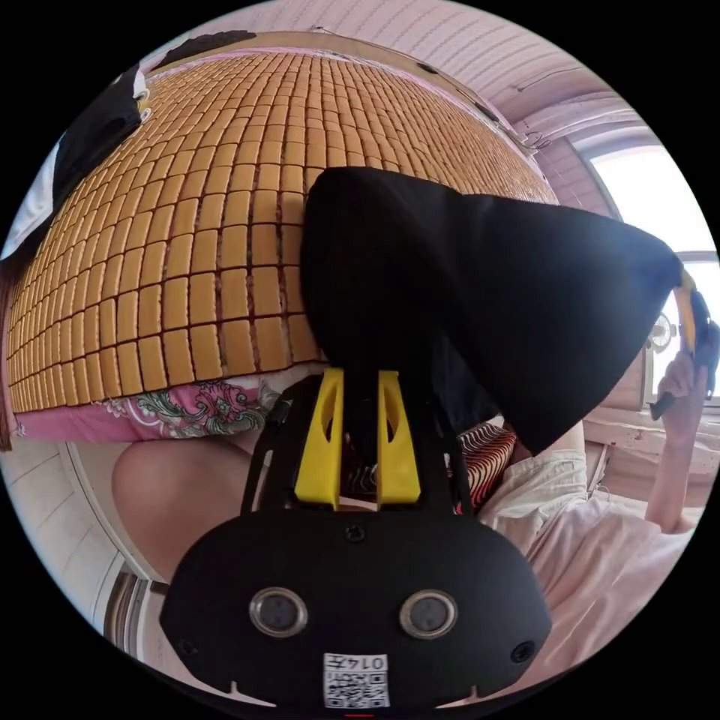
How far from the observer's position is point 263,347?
0.15 metres

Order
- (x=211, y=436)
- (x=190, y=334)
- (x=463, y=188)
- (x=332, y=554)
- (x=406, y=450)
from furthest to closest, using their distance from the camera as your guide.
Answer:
(x=463, y=188)
(x=211, y=436)
(x=190, y=334)
(x=406, y=450)
(x=332, y=554)

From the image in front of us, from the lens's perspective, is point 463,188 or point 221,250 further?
point 463,188

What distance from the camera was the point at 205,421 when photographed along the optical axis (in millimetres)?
149

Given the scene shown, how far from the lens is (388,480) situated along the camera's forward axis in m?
0.07

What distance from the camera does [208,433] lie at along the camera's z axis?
15.8 centimetres

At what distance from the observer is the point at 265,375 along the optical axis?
0.503 ft

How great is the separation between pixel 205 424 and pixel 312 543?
16.5cm

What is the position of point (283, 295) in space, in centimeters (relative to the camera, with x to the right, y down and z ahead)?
(-6.3, -5.6, 15.2)

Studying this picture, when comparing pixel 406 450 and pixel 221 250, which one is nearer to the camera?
pixel 406 450

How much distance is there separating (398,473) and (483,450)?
0.31 m

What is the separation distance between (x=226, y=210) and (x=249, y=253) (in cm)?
5.3

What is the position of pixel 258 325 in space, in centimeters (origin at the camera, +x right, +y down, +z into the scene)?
(-7.9, -3.1, 14.5)

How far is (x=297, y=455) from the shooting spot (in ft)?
0.23

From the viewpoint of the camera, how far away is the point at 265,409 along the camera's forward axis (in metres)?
0.17

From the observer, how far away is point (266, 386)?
0.16m

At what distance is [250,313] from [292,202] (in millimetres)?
112

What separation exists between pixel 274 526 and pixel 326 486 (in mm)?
21

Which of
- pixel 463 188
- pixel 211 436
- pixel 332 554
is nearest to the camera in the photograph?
pixel 332 554

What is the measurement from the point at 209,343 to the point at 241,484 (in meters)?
0.13

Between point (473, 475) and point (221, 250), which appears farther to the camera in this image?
point (473, 475)

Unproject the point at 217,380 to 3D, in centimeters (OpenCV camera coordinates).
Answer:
(-11.4, 1.0, 14.0)

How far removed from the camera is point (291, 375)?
0.534ft
